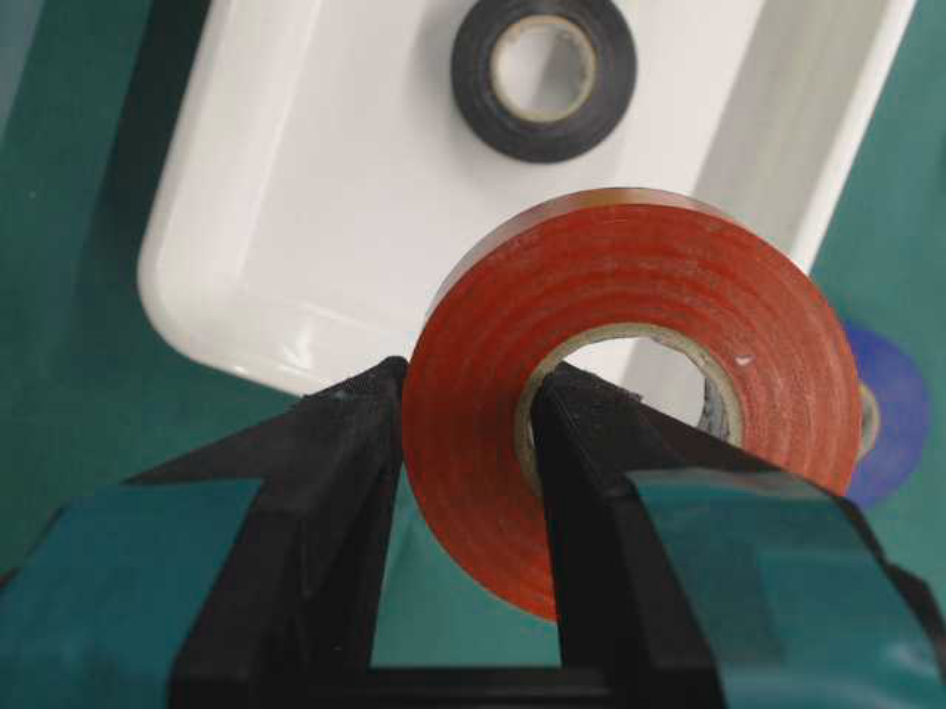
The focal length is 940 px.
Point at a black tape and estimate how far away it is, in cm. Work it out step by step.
Pixel: (534, 141)
Opposite edges: (453, 81), (634, 81)
Span in pixels = 634 - 453 = 181 px
Actual span ≈ 6.6 cm
Depth = focal length * actual span / span in pixels = 940 * 6.6 / 181 = 34.3 cm
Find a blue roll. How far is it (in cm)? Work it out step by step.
Pixel: (889, 372)
Opposite edges: (886, 339), (889, 494)
Span in pixels = sqrt((889 - 886)^2 + (494 - 339)^2) = 155 px
Actual span ≈ 6.1 cm
Depth = focal length * actual span / span in pixels = 940 * 6.1 / 155 = 37.0 cm
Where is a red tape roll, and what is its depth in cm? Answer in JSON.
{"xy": [599, 262], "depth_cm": 14.1}
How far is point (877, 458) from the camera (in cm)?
36.3
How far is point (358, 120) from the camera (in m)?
0.37
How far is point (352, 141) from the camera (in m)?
0.37
